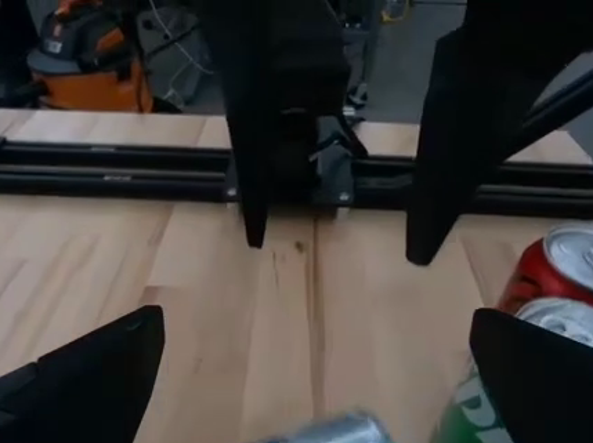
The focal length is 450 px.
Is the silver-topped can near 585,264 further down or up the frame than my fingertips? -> up
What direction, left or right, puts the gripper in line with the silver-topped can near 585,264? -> right
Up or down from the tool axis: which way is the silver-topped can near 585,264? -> down
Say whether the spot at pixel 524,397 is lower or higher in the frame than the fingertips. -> lower
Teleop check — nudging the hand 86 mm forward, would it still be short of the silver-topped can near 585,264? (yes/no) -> yes
